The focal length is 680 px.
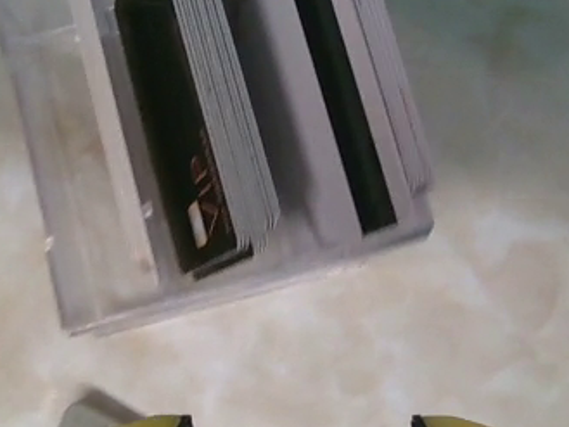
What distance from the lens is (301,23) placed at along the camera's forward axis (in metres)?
0.149

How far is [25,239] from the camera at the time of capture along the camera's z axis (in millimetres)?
235

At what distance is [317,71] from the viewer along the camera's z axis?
0.148m

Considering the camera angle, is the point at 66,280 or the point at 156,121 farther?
the point at 66,280

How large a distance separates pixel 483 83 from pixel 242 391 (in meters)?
0.121

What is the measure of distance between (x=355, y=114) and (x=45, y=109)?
136 millimetres

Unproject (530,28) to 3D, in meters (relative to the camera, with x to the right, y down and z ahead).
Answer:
(0.074, -0.056, 0.201)

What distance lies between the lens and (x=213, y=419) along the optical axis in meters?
0.218

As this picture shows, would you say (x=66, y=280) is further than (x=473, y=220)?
Yes

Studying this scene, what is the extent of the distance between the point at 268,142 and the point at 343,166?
0.075ft

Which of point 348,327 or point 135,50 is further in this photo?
point 348,327

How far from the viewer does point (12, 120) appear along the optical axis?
9.40 inches

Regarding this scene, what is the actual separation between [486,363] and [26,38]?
186 millimetres

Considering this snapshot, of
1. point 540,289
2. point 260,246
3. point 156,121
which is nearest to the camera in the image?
point 260,246

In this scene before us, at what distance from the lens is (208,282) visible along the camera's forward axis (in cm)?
16.8

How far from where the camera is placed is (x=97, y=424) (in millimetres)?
227

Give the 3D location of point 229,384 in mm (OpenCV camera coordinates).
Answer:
(-17, 54, 218)

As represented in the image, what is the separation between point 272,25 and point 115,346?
4.97 inches

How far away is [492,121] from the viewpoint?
0.203 m

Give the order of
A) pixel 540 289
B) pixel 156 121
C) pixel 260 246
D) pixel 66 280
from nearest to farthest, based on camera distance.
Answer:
pixel 260 246 < pixel 156 121 < pixel 540 289 < pixel 66 280

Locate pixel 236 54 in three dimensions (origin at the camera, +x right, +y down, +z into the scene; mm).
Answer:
(-11, -37, 156)

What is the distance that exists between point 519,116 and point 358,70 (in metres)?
0.083

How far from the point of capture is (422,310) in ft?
0.673
